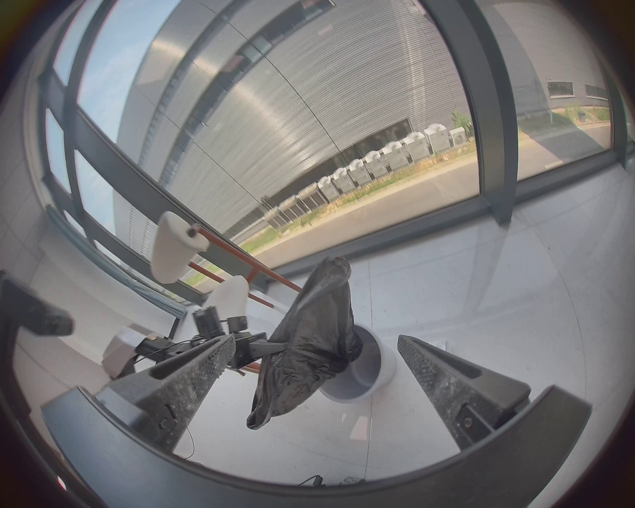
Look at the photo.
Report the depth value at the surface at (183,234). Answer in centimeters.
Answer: 42.6 cm
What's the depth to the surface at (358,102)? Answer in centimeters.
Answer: 43.2 cm
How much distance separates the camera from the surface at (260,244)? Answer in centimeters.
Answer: 106.0 cm
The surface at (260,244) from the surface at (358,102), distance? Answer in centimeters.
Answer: 90.6 cm
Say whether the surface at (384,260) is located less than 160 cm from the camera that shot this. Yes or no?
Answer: yes
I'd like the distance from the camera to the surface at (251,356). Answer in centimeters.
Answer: 27.4 cm
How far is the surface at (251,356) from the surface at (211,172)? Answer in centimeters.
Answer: 80.8 cm
